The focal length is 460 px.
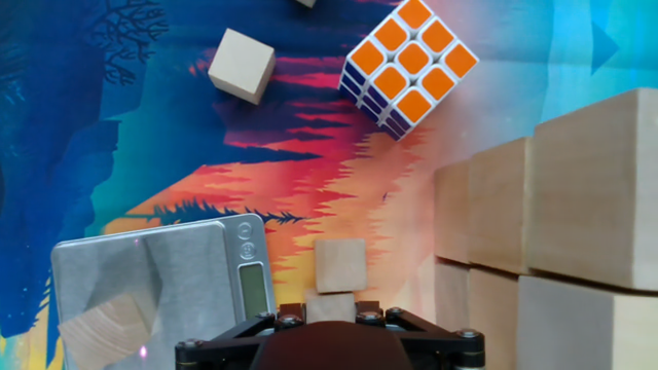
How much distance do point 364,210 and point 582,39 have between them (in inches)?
7.80

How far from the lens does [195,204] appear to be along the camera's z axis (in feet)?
0.985

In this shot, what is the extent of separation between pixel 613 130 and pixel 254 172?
211 millimetres

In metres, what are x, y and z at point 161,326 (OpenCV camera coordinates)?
(-0.103, 0.081, 0.281)

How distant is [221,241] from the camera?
288 millimetres

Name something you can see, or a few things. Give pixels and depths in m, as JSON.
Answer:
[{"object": "small cube", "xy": [329, 305], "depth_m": 0.271}, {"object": "loose block", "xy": [243, 65], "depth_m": 0.279}, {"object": "puzzle cube", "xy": [410, 64], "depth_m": 0.262}, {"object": "silver scale", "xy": [175, 276], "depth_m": 0.283}, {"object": "printed forest cloth", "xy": [62, 123], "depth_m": 0.295}]

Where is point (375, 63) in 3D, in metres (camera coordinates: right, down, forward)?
(0.024, -0.072, 0.260)

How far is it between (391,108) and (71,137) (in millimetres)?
202

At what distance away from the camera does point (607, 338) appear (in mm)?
139

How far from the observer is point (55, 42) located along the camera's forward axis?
0.297 metres

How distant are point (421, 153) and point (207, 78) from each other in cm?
15.1

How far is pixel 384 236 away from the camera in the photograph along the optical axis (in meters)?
0.310

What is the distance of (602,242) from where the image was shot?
5.82 inches

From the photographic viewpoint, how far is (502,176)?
0.709 ft

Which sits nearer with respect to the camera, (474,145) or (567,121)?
(567,121)

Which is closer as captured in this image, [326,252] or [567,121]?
[567,121]

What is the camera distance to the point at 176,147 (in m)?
0.301

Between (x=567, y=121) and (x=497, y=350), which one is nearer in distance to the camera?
(x=567, y=121)
